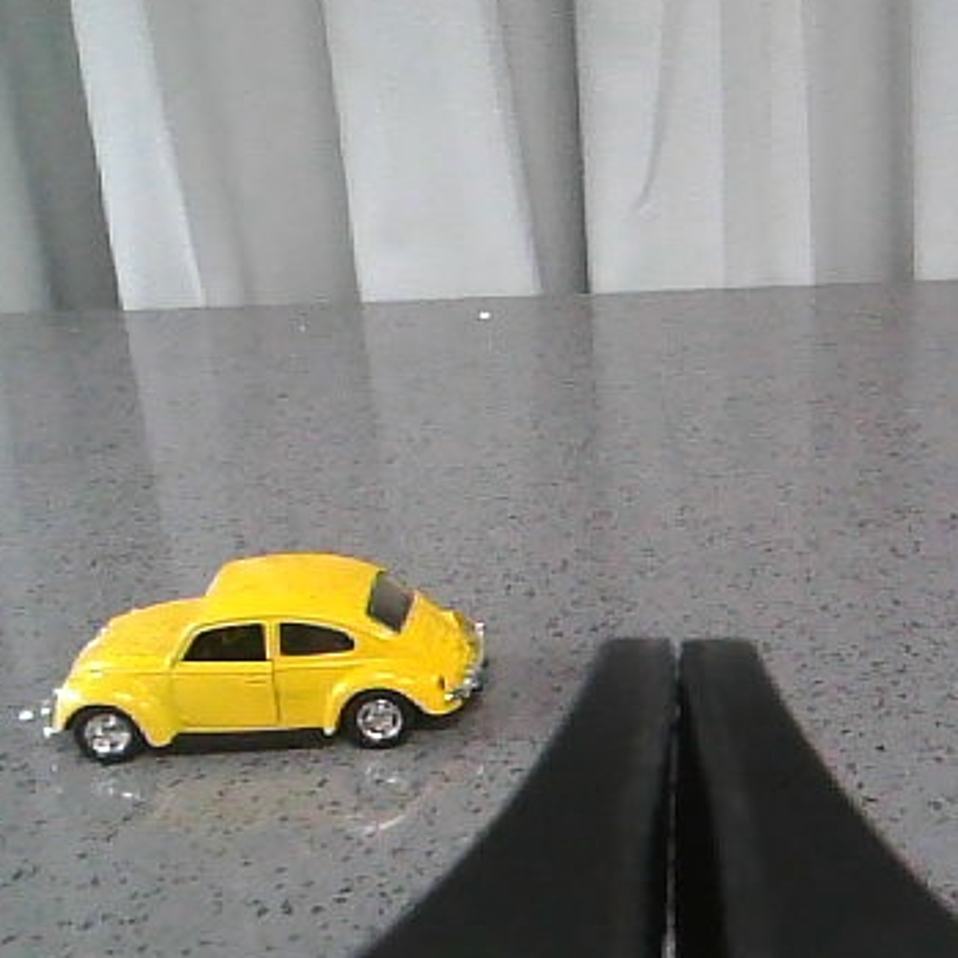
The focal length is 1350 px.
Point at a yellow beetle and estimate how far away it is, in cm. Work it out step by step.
Position in the image: (303, 640)
Opposite edges: (75, 664), (480, 643)
Apparent size = sqrt((480 - 75)^2 + (664 - 643)^2) = 406 px
True size ≈ 10.3 cm
Distance = focal length * true size / apparent size = 1350 * 10.3 / 406 = 34.2 cm
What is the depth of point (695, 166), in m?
0.73
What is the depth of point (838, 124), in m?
0.73
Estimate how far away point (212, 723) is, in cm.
34.6
